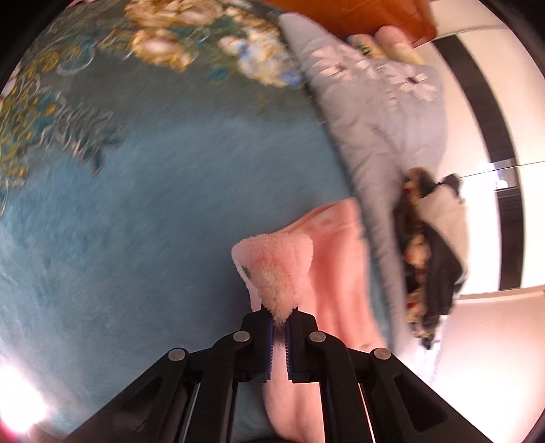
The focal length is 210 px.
camera-to-point (x=198, y=266) distance ... 8 inches.
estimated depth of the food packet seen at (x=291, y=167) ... Food packet not found.
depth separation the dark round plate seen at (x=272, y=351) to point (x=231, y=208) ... No dark round plate in this image.
blanket pixel ... (x=135, y=204)
depth reading for point (x=448, y=277) ... 14 inches.
